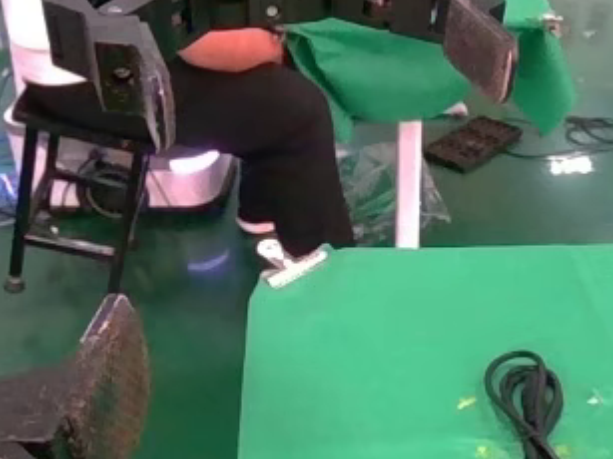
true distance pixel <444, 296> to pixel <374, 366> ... 125 mm.
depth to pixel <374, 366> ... 772 mm.
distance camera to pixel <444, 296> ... 855 mm.
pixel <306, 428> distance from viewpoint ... 707 mm.
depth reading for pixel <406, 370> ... 763 mm.
